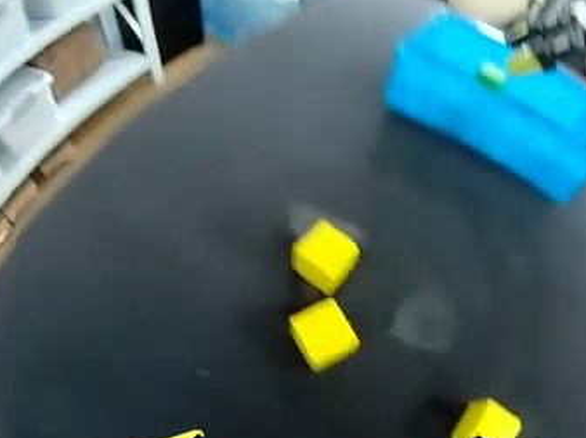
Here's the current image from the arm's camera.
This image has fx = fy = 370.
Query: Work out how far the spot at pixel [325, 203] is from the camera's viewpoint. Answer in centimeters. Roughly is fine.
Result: 30 centimeters
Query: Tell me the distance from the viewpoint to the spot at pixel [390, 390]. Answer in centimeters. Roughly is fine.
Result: 21 centimeters
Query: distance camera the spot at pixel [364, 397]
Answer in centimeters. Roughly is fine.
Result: 21 centimeters
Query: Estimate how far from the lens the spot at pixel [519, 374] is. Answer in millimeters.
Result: 217 millimeters
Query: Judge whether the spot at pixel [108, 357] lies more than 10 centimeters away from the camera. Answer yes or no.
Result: yes
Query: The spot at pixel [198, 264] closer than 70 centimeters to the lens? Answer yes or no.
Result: yes
